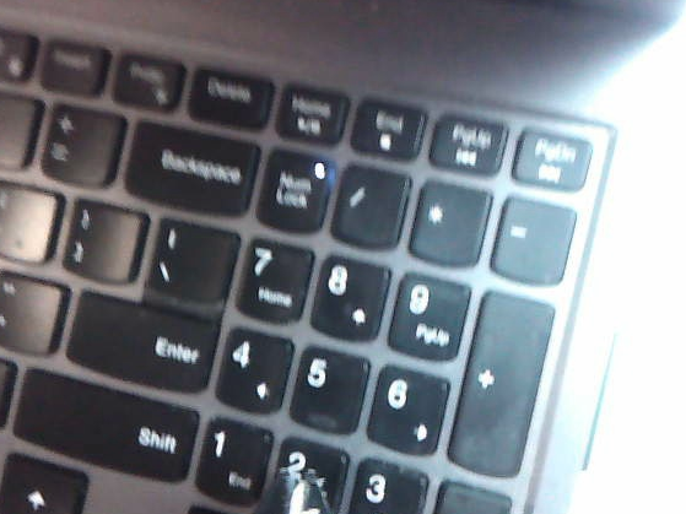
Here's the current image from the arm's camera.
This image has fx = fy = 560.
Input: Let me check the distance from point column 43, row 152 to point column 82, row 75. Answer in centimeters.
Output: Around 1.8 cm
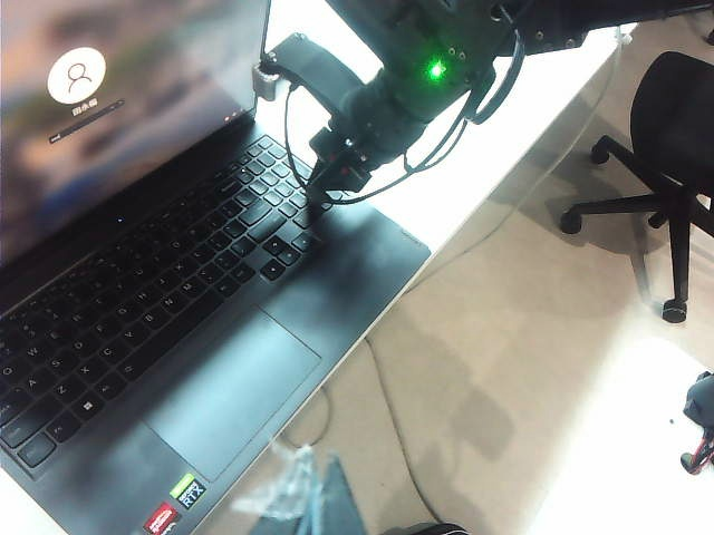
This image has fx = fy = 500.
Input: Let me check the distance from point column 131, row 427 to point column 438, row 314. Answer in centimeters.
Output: Around 106.9 cm
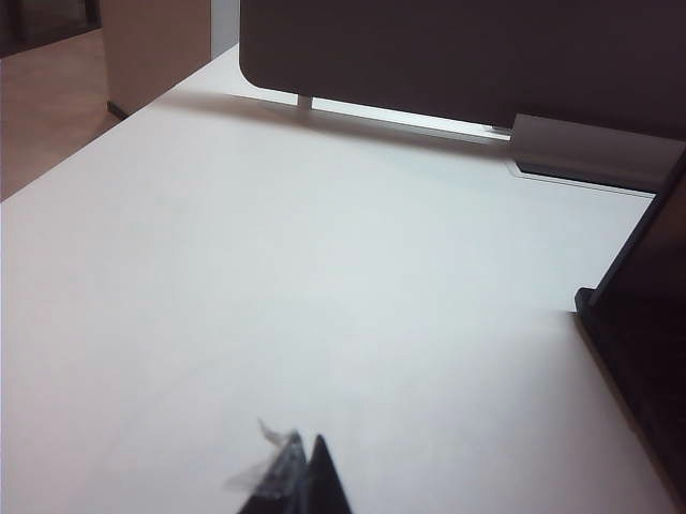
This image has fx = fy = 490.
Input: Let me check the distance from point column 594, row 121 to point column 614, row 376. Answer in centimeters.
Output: Around 52.8 cm
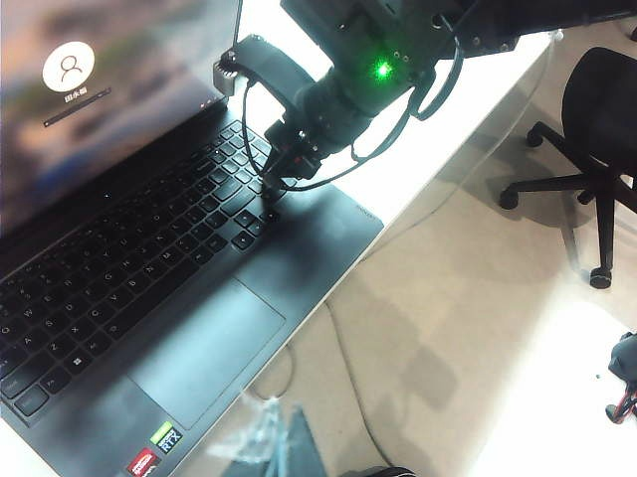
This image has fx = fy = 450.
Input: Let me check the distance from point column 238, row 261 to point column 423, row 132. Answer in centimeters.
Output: Around 31.8 cm
